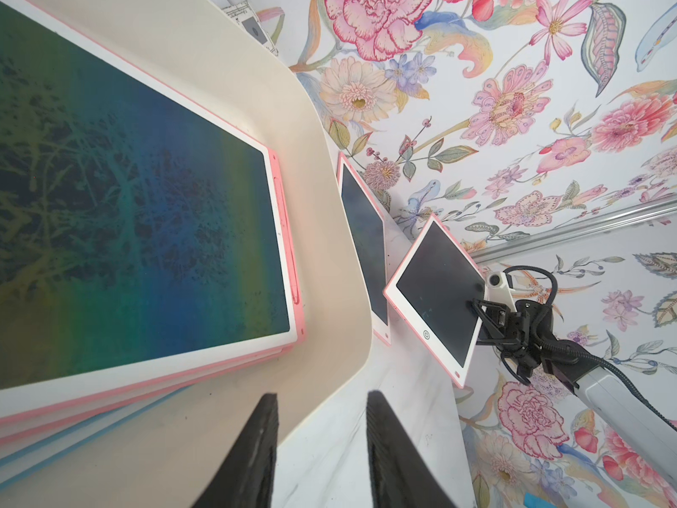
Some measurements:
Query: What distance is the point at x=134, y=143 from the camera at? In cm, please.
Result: 16.5 cm from the camera.
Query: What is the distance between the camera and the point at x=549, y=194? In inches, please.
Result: I'd estimate 28.6 in.
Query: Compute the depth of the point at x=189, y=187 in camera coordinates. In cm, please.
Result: Maybe 19.1 cm.
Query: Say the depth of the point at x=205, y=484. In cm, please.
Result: Maybe 16.3 cm.
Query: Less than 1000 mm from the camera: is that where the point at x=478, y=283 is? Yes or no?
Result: yes
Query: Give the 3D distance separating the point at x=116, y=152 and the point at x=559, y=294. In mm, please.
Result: It's about 993 mm.
